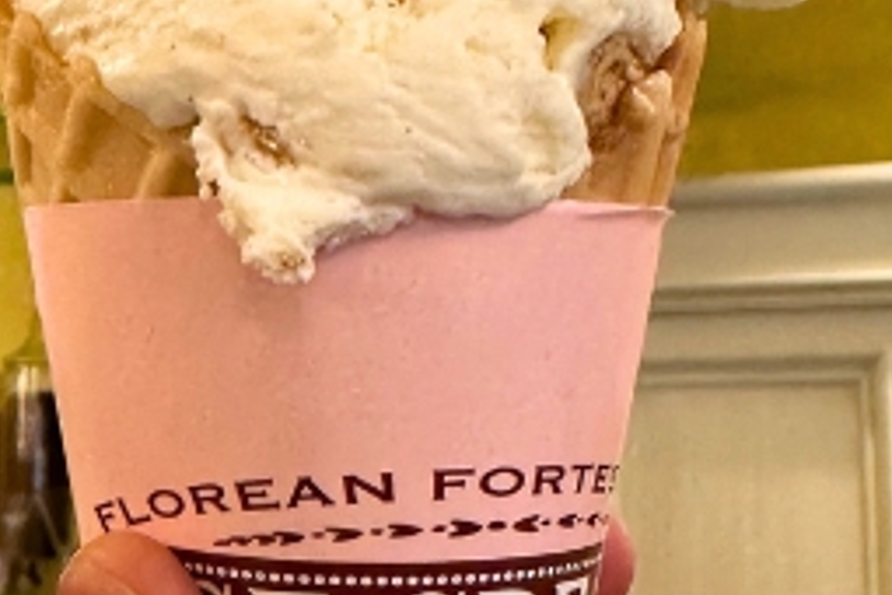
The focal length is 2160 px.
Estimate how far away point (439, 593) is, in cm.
19.5
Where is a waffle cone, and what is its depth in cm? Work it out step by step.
Location: (162, 162)
Opposite edges: (1, 99), (687, 127)
Size in pixels = √((687 − 1)² + (127 − 99)²) = 687 px
Actual size ≈ 7.0 cm
Distance from the camera = focal length × actual size / size in pixels = 2160 × 7.0 / 687 = 22.0 cm
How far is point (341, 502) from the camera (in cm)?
19.5
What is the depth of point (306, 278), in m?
0.192
